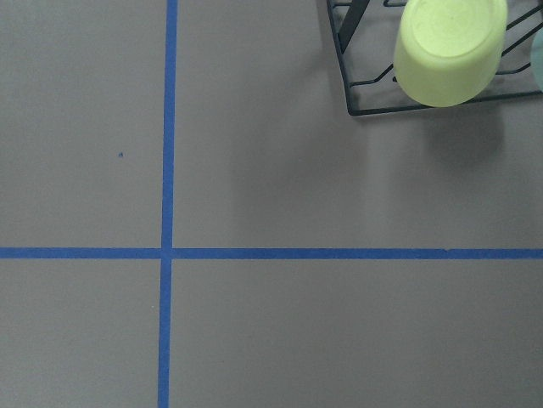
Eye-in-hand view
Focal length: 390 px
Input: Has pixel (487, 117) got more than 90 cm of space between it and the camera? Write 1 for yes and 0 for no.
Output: 0
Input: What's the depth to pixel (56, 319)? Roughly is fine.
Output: 36 cm
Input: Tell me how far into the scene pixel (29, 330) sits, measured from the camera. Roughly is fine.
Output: 36 cm
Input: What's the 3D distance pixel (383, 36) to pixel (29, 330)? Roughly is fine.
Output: 44 cm
